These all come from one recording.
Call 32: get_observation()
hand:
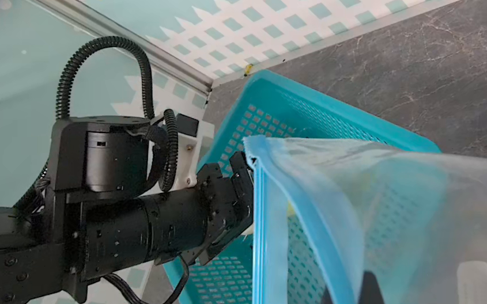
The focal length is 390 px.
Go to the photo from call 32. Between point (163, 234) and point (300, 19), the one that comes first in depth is point (163, 234).
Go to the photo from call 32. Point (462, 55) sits 40.3 centimetres from the camera.
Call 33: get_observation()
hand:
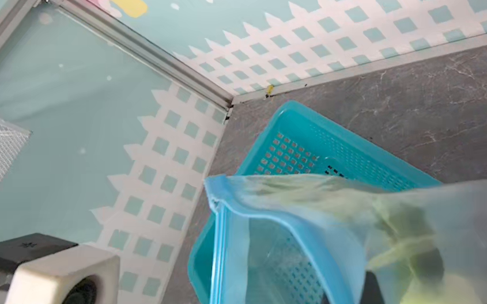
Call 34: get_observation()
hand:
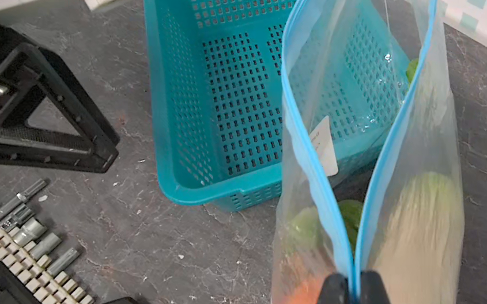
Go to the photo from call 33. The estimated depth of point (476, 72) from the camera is 45.3 centimetres.
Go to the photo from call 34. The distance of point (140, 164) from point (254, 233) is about 16.1 centimetres.
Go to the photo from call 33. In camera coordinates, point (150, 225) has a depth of 90.3 centimetres.
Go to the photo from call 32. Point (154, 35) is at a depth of 85.7 centimetres.
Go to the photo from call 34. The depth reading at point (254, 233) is 43.8 centimetres.
